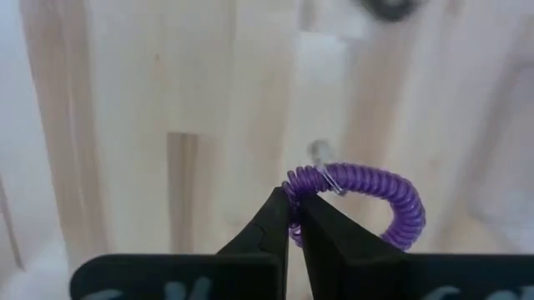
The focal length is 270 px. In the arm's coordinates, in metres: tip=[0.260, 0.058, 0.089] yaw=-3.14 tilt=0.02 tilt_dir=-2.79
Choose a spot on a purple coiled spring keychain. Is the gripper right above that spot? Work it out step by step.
Purple coiled spring keychain: pixel (338, 177)
Going straight down, the gripper lands at: (281, 132)
Error right in the picture ~ 0.016 m
Error up in the picture ~ 0.009 m (measured parallel to the ground, though from here the point appears below the landing spot)
Picture right, in the arm's axes = (cos(yaw), sin(yaw)) = (cos(-3.14), sin(-3.14)) = (-1.000, -0.002)
Picture up, in the arm's axes = (-sin(yaw), cos(yaw)) = (0.002, -1.000)
Move = error right * picture right + error up * picture up = 0.016 * (-1.000, -0.002) + 0.009 * (0.002, -1.000) = (-0.016, -0.009) m
Goal = tip + move = (0.260, 0.058) + (-0.016, -0.009) = (0.244, 0.049) m
Length of the move = sqrt((-0.016)**2 + (-0.009)**2) = 0.018 m
Lined up (within 0.02 m)? 0.018 < 0.02, so yes
